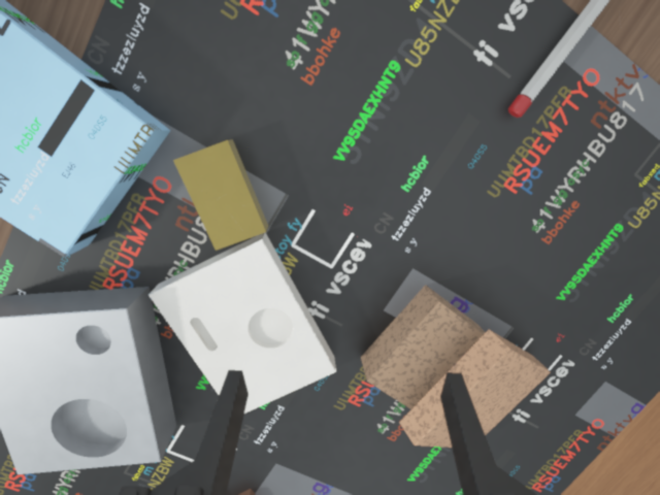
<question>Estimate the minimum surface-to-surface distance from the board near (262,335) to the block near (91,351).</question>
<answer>6 millimeters</answer>
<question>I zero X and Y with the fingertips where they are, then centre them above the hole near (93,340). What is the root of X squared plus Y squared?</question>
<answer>123 millimeters</answer>
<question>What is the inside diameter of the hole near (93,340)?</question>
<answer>17 millimeters</answer>
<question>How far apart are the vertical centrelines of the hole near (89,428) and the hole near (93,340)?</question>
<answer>57 millimeters</answer>
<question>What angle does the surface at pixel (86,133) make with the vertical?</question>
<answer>90 degrees</answer>
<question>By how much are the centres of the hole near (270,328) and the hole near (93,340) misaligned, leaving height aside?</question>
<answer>89 millimeters</answer>
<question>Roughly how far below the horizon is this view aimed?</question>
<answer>73 degrees</answer>
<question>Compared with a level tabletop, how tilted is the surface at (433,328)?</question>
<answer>0 degrees</answer>
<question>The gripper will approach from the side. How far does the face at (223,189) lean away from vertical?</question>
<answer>90 degrees</answer>
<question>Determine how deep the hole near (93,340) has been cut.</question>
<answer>6 millimeters</answer>
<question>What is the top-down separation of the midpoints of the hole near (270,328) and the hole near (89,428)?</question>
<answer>114 millimeters</answer>
